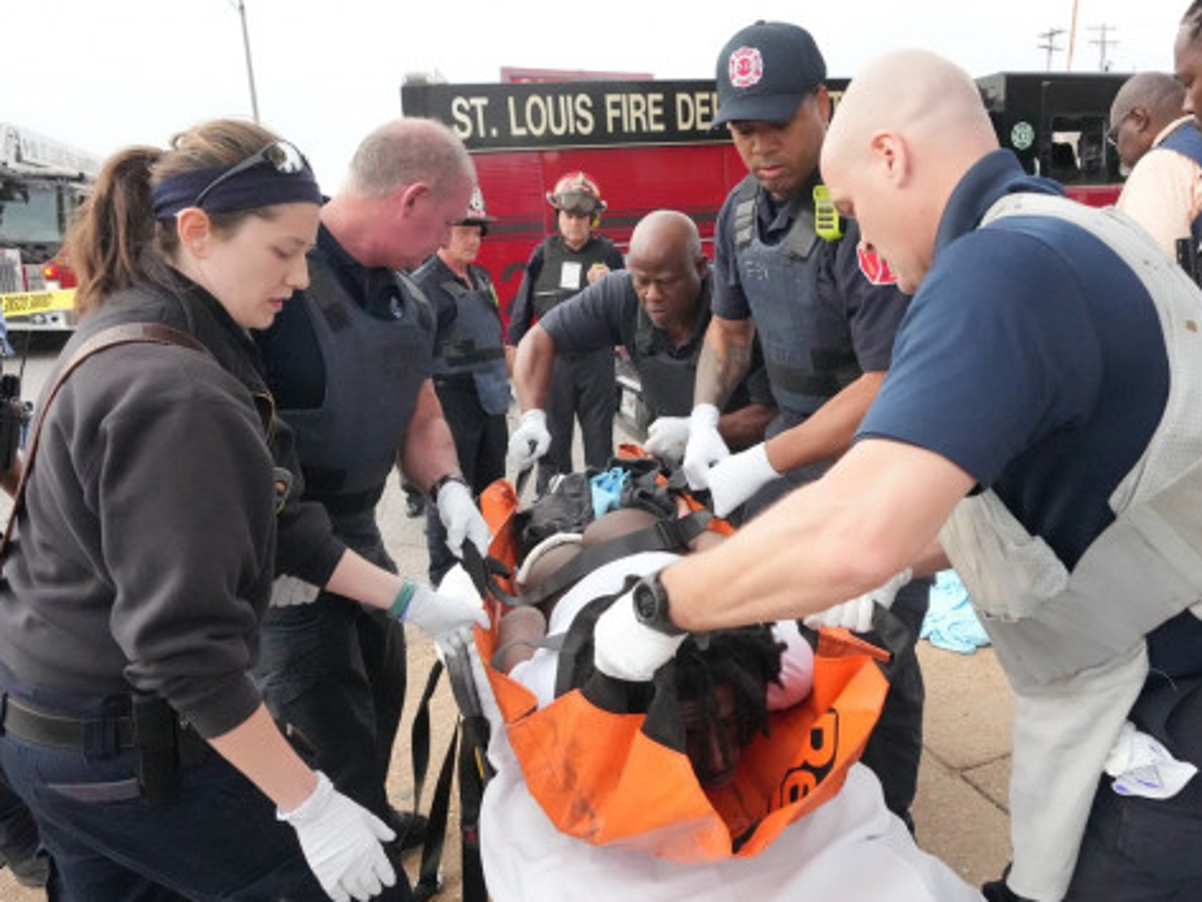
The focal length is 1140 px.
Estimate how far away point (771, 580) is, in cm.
122.2
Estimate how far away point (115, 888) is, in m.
1.663
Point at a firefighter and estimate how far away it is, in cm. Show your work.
Pixel: (799, 326)
Edge pixels: (745, 29), (898, 814)
Apparent span = sqrt((898 - 745)^2 + (814 - 29)^2) = 800 px
Physical span ≈ 176.9 cm
Depth = focal length * physical span / apparent span = 1140 * 176.9 / 800 = 252.1 cm
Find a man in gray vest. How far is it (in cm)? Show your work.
Pixel: (362, 440)
Edge pixels: (336, 786), (397, 120)
Apparent span = sqrt((397 - 336)^2 + (786 - 120)^2) = 669 px
Physical span ≈ 128.5 cm
Depth = focal length * physical span / apparent span = 1140 * 128.5 / 669 = 219.0 cm
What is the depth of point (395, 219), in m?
2.152
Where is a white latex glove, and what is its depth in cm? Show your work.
Pixel: (344, 844)
Edge pixels: (311, 796), (377, 893)
Apparent span = sqrt((377 - 311)^2 + (893 - 796)^2) = 117 px
Physical span ≈ 16.5 cm
Depth = focal length * physical span / apparent span = 1140 * 16.5 / 117 = 160.8 cm
